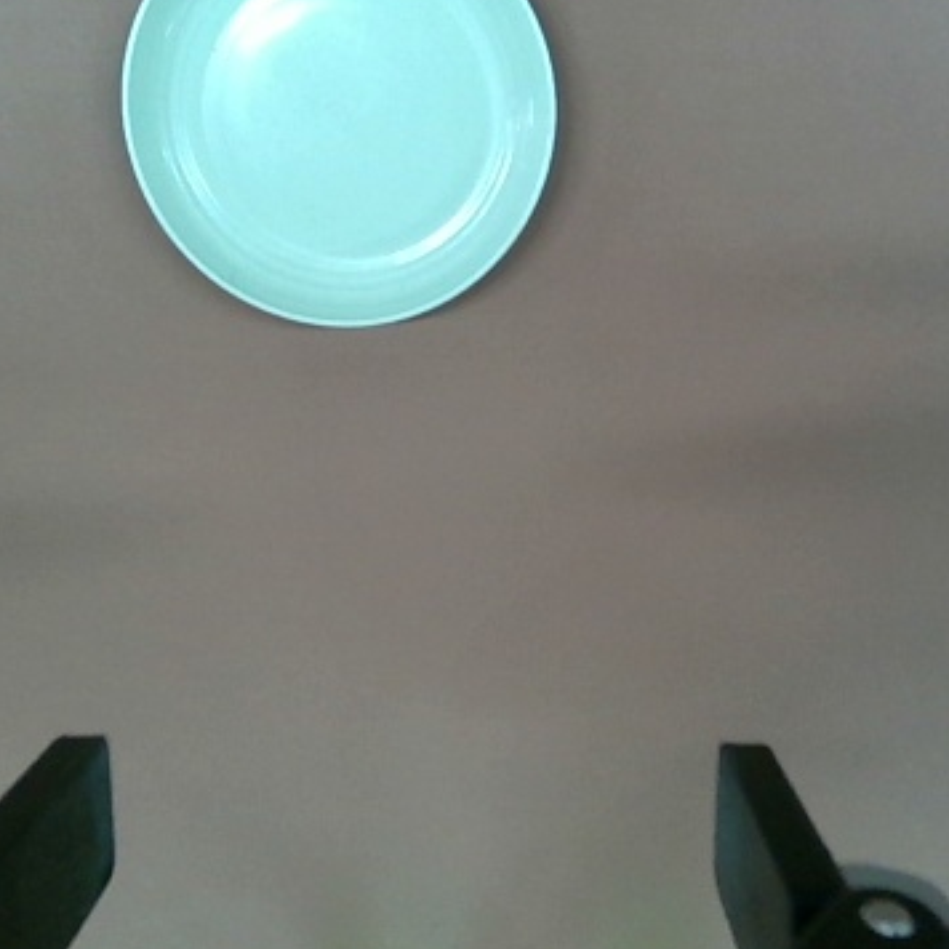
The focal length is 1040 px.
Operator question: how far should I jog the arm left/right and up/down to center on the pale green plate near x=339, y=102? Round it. 6 cm to the left; 16 cm up
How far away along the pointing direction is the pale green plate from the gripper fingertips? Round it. 35 cm
